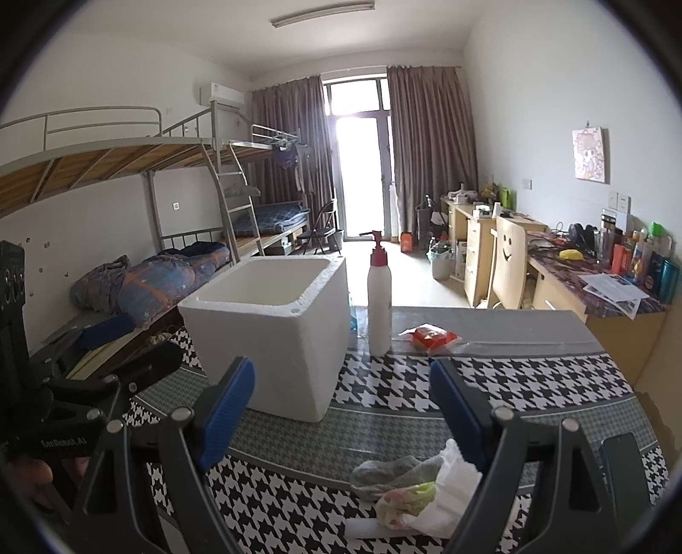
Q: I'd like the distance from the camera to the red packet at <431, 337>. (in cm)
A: Close to 40.4 cm.
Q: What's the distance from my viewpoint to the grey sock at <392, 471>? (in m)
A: It's about 0.217 m away.
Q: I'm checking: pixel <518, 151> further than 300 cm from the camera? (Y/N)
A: N
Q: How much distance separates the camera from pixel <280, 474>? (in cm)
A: 22.8 cm.
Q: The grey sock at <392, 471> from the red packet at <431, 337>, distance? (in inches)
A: The distance is about 9.3 in.
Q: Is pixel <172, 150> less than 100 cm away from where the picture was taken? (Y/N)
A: N
